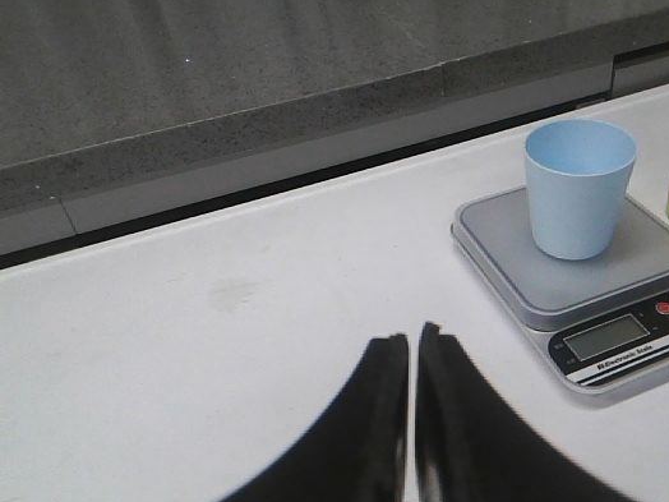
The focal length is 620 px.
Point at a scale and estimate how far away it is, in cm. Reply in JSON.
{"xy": [622, 321], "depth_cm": 43.0}
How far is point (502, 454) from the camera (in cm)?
7.5
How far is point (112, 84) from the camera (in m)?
0.639
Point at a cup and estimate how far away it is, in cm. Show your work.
Pixel: (580, 161)
Edges: (580, 119), (580, 258)
Apparent size = 258 - 119 = 139 px
Real size ≈ 10.0 cm
Depth = focal length · real size / apparent size = 620 · 10.0 / 139 = 44.6 cm
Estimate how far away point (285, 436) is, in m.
0.405
